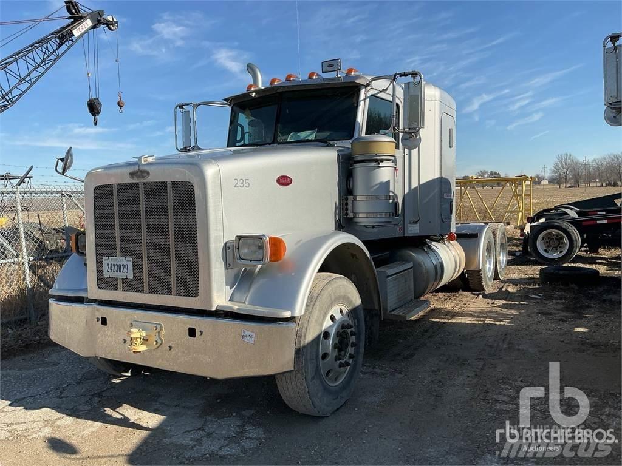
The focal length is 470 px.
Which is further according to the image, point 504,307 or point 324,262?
point 504,307

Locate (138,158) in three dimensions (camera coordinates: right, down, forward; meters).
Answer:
(-1.29, -0.56, 3.48)

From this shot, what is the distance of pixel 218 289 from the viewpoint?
315 cm

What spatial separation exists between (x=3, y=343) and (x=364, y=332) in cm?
446

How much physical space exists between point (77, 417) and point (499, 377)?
3.65 meters

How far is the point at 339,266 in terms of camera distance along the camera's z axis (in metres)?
4.29

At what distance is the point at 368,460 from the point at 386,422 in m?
0.54

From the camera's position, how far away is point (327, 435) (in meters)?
3.34

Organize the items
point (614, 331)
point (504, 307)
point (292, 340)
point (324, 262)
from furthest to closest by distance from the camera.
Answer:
point (504, 307) > point (614, 331) > point (324, 262) > point (292, 340)

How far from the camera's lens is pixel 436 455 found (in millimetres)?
3020

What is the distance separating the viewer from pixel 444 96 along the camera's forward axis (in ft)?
20.7

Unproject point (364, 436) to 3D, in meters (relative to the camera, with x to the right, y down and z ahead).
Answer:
(0.38, 1.44, 3.30)

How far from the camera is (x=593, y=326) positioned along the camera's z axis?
229 inches

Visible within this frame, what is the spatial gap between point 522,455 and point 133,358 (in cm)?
274

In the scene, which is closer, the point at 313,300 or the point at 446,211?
the point at 313,300

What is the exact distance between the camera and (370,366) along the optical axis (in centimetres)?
468

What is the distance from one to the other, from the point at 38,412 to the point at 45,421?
0.77ft

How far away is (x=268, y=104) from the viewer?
521 cm

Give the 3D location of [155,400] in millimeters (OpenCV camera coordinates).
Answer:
(-1347, 1452, 4047)

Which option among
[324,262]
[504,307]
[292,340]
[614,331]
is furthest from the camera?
[504,307]

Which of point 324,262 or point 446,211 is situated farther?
point 446,211

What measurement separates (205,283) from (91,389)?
6.87 ft

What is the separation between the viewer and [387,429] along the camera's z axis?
3.40 m
